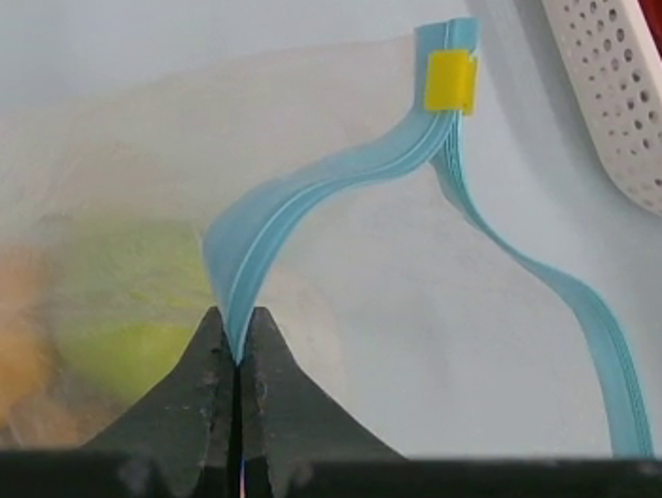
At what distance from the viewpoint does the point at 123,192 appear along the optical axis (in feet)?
1.104

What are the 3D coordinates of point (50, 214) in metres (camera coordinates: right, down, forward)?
(-0.129, -0.016, 0.327)

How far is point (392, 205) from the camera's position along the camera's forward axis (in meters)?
0.385

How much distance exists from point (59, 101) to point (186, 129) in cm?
6.5

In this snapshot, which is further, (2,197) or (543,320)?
(543,320)

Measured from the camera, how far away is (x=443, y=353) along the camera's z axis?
0.381 metres

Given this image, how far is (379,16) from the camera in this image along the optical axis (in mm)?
421

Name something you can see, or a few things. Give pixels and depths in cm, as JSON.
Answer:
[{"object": "zip-top bag", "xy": [63, 203], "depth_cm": 32.9}]

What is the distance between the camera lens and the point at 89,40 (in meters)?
0.365

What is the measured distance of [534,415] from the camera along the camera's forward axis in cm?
38.9

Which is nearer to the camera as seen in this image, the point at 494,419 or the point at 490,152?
the point at 494,419

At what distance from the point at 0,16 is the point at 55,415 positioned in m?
0.202

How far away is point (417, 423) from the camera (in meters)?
0.369

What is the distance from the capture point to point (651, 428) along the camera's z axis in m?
0.415

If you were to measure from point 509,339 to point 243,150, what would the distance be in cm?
16.8

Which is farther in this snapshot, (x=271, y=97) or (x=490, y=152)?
(x=490, y=152)

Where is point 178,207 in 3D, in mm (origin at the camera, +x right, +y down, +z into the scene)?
(-71, -19, 340)

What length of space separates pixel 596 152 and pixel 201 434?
1.330 ft
